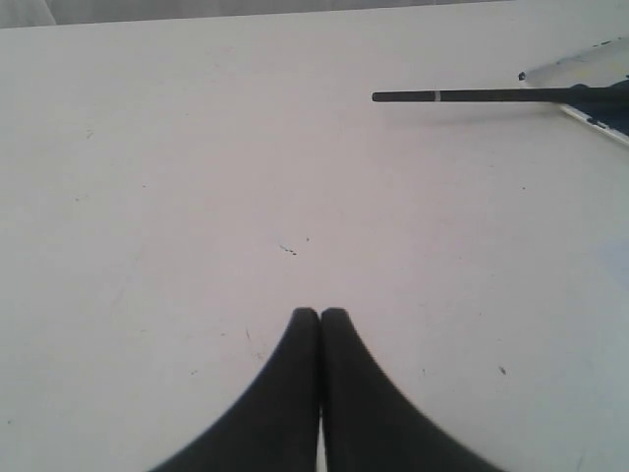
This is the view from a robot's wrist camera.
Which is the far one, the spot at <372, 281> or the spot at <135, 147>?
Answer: The spot at <135, 147>.
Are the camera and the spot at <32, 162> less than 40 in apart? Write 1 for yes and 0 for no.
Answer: 1
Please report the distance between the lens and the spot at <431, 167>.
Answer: 15.4 in.
